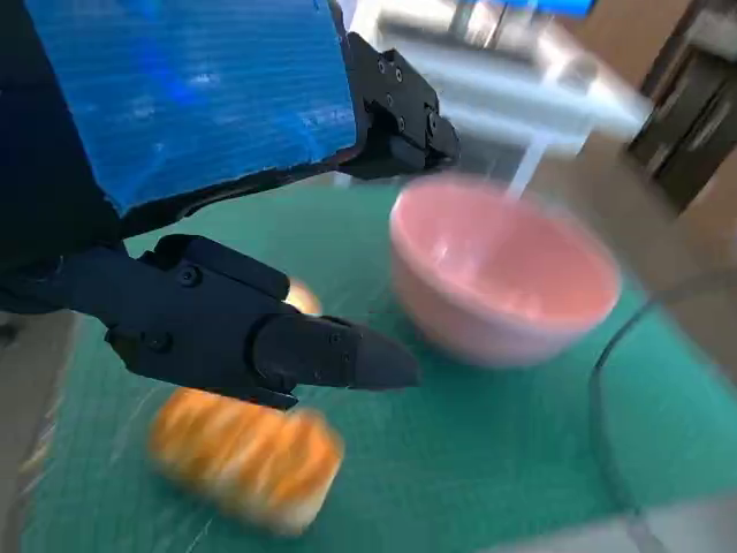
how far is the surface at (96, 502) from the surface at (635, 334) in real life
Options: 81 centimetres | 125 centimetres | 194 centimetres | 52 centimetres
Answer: 52 centimetres
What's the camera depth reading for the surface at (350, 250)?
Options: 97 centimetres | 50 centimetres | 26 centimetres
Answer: 50 centimetres
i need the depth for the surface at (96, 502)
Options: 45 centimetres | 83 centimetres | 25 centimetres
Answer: 25 centimetres
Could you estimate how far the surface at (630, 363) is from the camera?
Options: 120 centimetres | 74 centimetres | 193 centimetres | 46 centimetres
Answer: 46 centimetres
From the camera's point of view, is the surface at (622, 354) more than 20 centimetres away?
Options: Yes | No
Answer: Yes
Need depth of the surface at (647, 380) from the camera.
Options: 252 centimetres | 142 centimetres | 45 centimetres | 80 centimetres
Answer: 45 centimetres
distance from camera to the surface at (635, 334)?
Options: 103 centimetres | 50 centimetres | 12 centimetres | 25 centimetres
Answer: 50 centimetres
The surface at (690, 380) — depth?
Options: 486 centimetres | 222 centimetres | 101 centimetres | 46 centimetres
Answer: 46 centimetres
